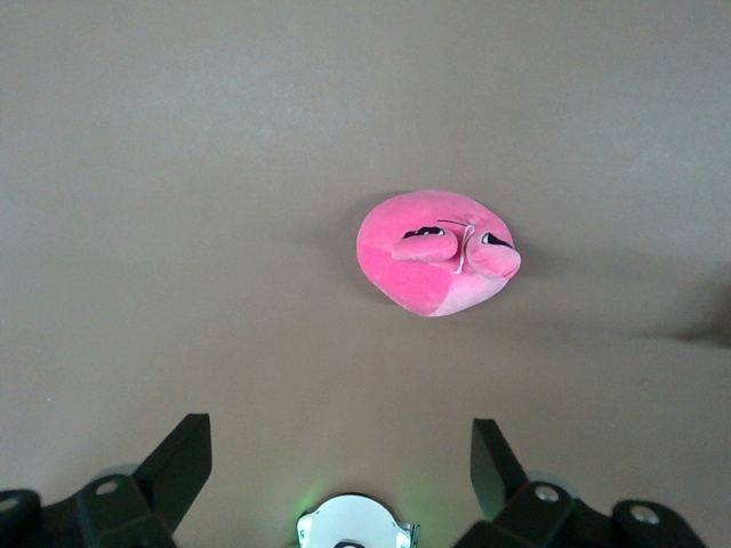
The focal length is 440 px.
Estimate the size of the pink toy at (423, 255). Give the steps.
True size: about 17.1 cm
Edges: (369, 278), (502, 222)
Size in the image = sqrt((502 - 369)^2 + (278 - 222)^2) = 144 px
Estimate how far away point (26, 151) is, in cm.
61.3
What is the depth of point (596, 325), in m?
0.604
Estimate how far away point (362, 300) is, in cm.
61.9
